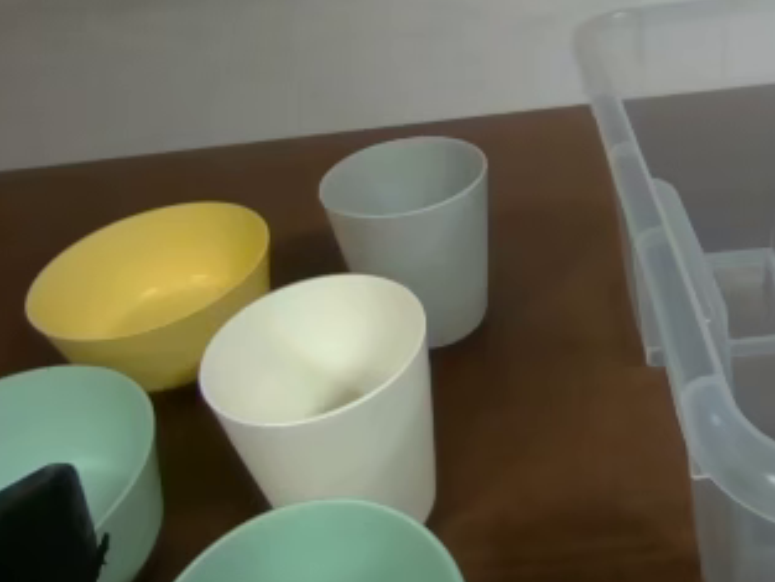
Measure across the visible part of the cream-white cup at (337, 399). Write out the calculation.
Physical size ≈ 7.0 cm
Endpoints: (210, 406), (430, 394)
Apparent size = √((430 − 210)² + (406 − 394)²) = 220 px
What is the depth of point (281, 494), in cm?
26.2
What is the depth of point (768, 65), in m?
0.348
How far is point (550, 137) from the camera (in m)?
0.573
